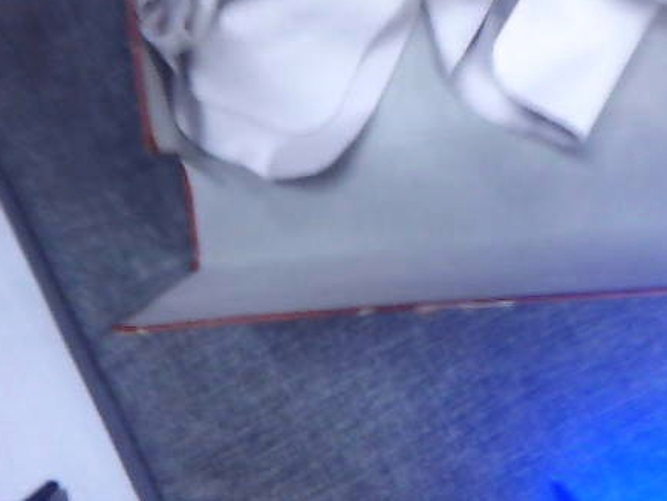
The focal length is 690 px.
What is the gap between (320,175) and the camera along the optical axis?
0.619 feet

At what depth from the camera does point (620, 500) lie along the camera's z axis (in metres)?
0.190

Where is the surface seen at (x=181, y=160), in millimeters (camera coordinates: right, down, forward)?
(-41, -24, 189)

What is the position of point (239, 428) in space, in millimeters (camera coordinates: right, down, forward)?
(-25, 48, 192)

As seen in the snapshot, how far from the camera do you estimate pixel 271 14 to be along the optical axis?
184mm

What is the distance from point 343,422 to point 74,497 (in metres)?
0.088

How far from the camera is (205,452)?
19.3 centimetres

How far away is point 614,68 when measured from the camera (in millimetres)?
182

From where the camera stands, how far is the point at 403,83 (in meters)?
0.186

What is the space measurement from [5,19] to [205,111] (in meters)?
0.058

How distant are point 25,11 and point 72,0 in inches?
0.50

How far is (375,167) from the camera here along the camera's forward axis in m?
0.188

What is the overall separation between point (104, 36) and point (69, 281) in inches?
2.61

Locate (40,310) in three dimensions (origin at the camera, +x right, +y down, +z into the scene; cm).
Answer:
(-8.7, 1.8, 21.5)

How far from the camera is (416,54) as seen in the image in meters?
0.185

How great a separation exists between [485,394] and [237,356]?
0.068 m

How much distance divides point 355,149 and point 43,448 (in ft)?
0.425

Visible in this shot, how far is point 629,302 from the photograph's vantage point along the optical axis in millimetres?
188
